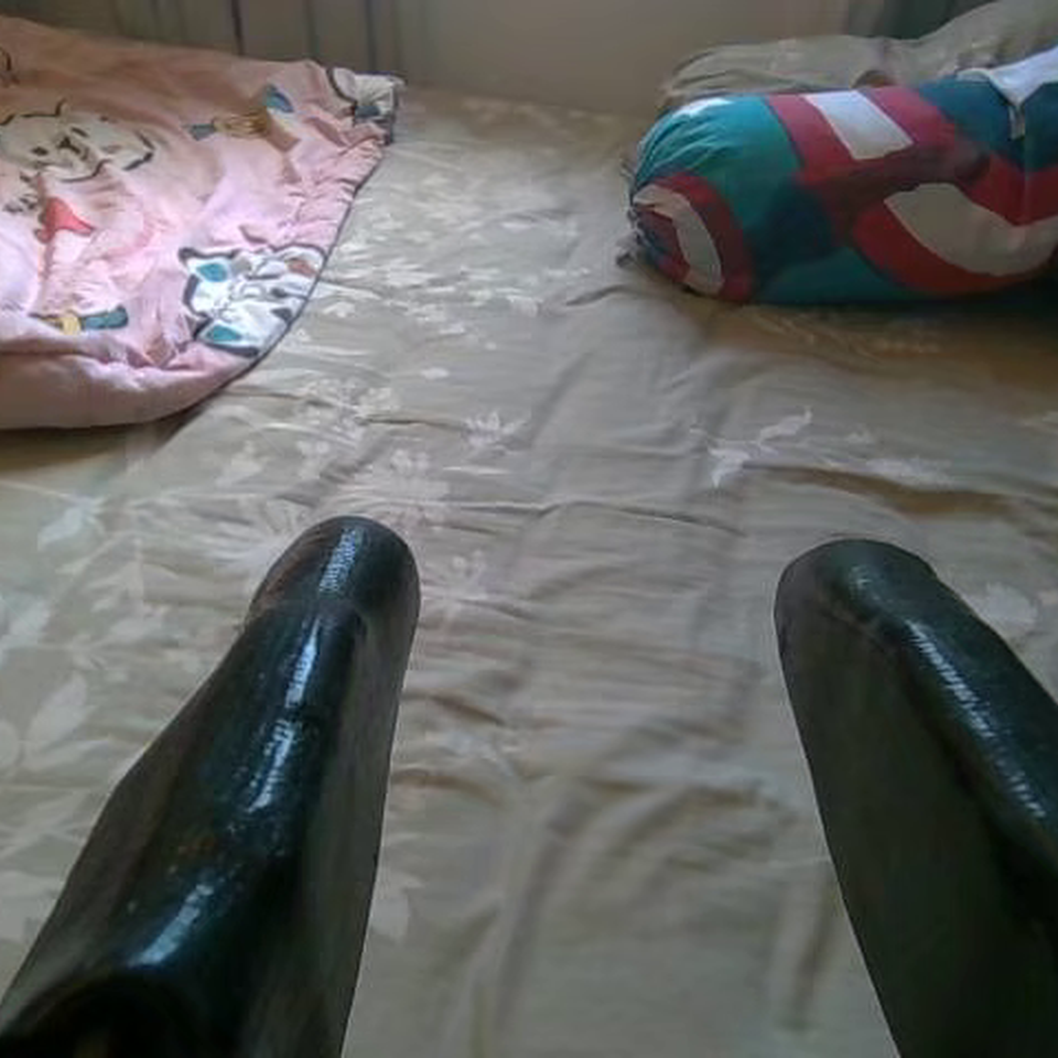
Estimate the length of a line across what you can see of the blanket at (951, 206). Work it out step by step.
Actual size: about 20.6 cm
Edges: (927, 82), (968, 292)
Apparent size = sqrt((968 - 927)^2 + (292 - 82)^2) = 214 px
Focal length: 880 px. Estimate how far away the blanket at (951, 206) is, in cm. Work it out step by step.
Depth = focal length * actual size / apparent size = 880 * 20.6 / 214 = 84.7 cm
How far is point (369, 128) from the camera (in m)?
1.089
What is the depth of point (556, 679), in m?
0.517
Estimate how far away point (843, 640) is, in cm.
8.5
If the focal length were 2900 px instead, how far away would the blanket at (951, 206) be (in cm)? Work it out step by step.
Depth = focal length * actual size / apparent size = 2900 * 20.6 / 214 = 279.2 cm
